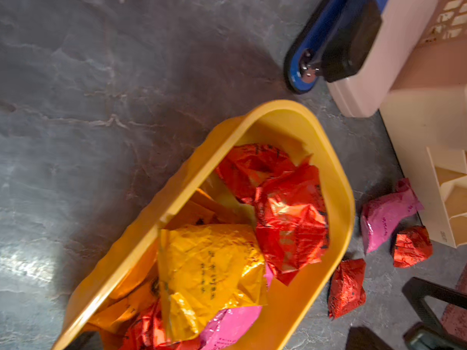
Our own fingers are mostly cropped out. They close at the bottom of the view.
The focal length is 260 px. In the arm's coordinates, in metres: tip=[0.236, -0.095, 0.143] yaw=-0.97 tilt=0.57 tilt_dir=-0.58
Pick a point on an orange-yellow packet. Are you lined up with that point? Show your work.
Orange-yellow packet: pixel (211, 258)
Where the gripper would land: (177, 275)
Error right in the picture ≈ 0.023 m
Error up in the picture ≈ 0.000 m
Picture right, in the arm's axes = (cos(yaw), sin(yaw)) = (cos(-0.97), sin(-0.97)) = (0.565, -0.825)
Picture up, in the arm's axes = (-sin(yaw), cos(yaw)) = (0.825, 0.565)
Move = error right × picture right + error up × picture up = 0.023 × (0.565, -0.825) + 0.000 × (0.825, 0.565) = (0.013, -0.019) m
New position = tip + move = (0.236, -0.095) + (0.013, -0.019) = (0.249, -0.114) m
Length of the move = √(0.013² + (-0.019)²) = 0.023 m
Lined up (within 0.02 m)? 0.023 ≥ 0.02, so no
